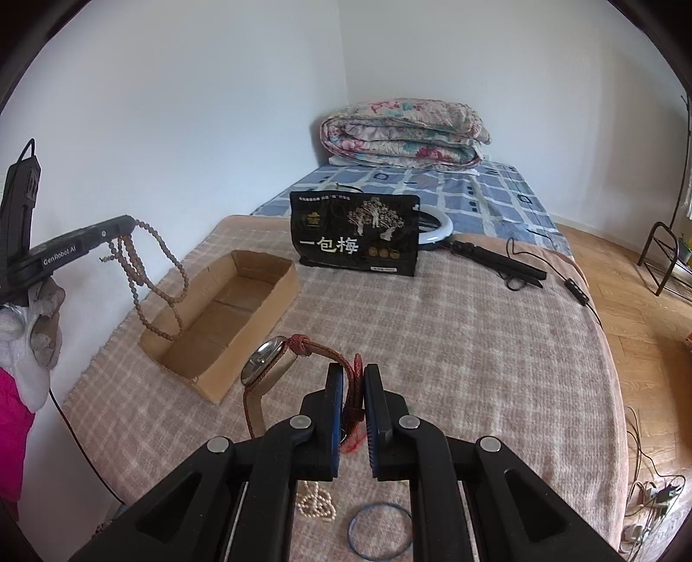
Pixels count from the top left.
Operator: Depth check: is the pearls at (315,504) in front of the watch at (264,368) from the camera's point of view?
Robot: no
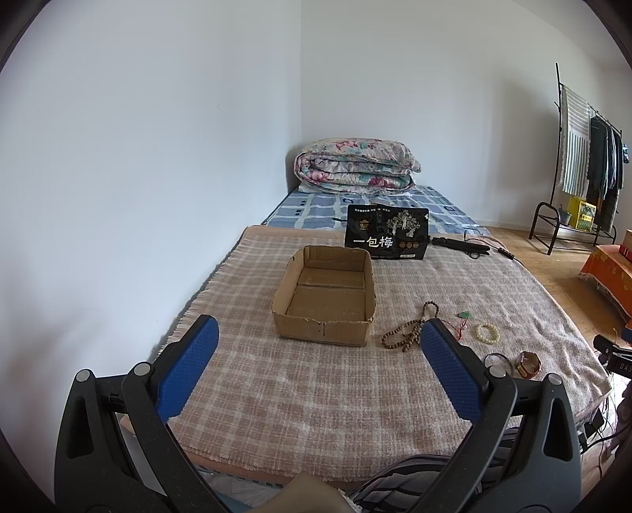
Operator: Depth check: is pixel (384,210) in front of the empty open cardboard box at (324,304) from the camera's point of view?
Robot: no
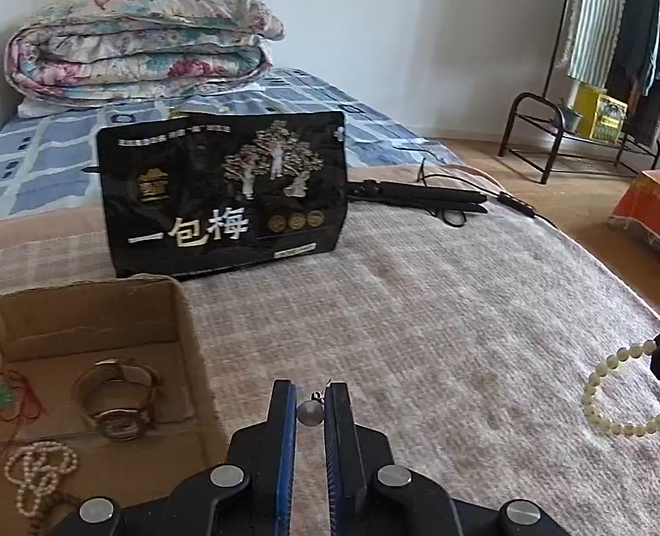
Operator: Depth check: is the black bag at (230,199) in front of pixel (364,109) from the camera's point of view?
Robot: yes
